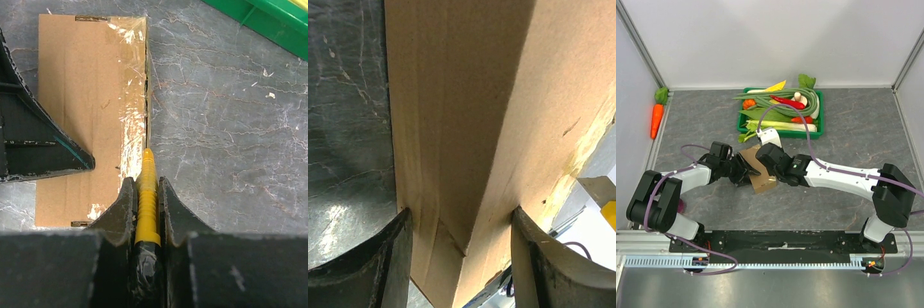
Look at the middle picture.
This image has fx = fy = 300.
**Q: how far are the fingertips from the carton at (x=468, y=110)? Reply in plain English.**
Measured at the fingertips, my distance to the carton at (x=468, y=110) is 3.3 in.

